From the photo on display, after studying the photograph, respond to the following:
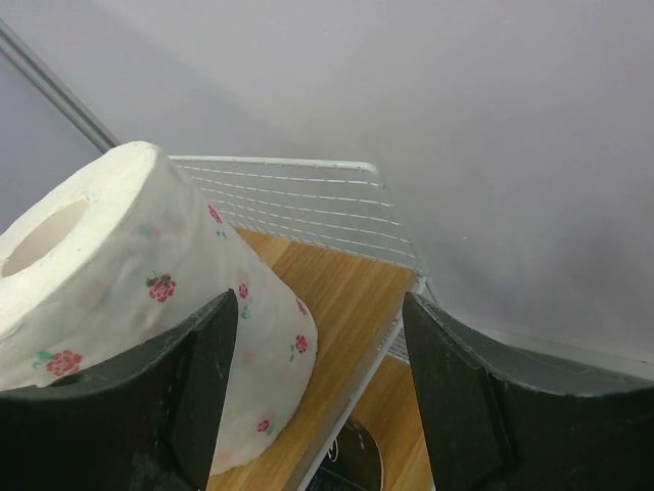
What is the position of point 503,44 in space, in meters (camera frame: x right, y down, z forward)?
(0.130, -0.147, 0.288)

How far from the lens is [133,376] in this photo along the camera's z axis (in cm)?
7.5

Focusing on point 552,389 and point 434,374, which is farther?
point 434,374

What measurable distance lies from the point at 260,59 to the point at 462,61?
0.209 metres

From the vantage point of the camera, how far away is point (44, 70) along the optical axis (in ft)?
2.070

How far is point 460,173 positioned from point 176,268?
1.122 ft

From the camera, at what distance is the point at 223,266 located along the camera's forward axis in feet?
0.492

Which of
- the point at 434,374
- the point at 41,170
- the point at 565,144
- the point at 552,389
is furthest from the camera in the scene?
the point at 41,170

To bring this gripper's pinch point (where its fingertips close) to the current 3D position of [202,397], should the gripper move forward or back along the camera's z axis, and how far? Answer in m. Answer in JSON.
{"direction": "back", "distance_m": 0.042}

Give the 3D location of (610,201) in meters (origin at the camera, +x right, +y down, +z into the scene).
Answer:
(0.249, -0.040, 0.344)

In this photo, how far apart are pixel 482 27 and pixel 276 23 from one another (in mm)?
187

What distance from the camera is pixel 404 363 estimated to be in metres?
0.356

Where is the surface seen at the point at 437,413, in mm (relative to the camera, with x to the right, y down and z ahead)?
(30, 45, 107)

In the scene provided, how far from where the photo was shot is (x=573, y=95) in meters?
0.291

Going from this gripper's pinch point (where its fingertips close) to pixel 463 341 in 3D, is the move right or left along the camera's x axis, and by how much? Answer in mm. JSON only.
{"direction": "right", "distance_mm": 35}

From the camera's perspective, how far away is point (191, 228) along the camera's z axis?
0.461ft

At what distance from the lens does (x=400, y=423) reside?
322 millimetres

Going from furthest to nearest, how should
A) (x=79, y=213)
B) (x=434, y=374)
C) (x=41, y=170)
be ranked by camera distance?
1. (x=41, y=170)
2. (x=79, y=213)
3. (x=434, y=374)

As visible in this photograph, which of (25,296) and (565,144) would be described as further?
(565,144)

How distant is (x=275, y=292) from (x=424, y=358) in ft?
0.264

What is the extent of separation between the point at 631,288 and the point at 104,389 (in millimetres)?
496

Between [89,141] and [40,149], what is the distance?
78 mm

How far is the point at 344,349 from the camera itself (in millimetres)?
194

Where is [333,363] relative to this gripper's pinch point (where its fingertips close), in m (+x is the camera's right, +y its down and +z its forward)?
(0.006, 0.035, 0.042)

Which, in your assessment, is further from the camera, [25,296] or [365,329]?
[365,329]

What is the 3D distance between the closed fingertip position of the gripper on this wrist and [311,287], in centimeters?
8.3

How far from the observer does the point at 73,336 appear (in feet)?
0.374
